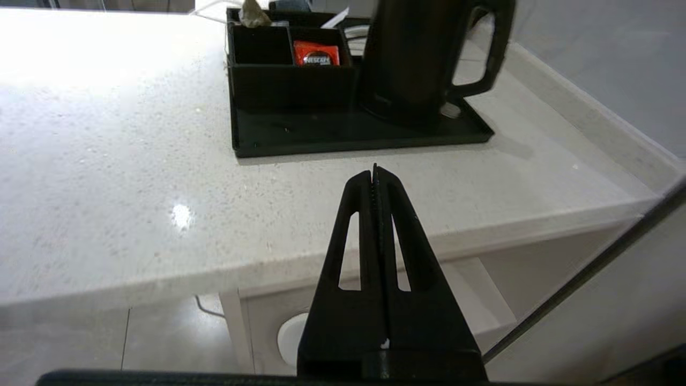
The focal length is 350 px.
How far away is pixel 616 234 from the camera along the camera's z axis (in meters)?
0.497

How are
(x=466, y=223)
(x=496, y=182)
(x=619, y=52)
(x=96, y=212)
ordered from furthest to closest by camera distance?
1. (x=619, y=52)
2. (x=496, y=182)
3. (x=466, y=223)
4. (x=96, y=212)

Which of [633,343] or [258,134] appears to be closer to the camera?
[258,134]

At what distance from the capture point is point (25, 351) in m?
1.004

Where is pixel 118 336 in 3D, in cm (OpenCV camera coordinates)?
(-69.8, 43.0, 106.4)

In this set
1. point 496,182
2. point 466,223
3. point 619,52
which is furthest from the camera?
point 619,52

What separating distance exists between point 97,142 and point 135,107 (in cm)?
7.3

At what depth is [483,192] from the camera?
420 mm

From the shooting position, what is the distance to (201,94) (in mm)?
466

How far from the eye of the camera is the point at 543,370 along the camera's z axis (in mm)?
742

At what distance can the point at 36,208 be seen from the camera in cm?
31.3

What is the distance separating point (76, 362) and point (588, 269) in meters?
1.329

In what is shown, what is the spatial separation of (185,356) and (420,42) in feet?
3.598

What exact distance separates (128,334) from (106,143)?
940 millimetres

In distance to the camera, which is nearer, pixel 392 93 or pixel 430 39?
pixel 430 39

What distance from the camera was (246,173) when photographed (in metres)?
0.377

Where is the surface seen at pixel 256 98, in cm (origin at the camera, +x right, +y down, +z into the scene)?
(-11.5, -13.3, 45.7)

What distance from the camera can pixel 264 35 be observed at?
1.523 ft

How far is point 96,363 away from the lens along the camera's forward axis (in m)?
1.014

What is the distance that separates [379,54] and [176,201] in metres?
0.304

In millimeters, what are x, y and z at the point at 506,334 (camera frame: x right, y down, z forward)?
(394, 328, 823)

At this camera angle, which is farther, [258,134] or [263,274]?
[258,134]

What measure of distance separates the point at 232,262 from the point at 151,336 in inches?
39.40
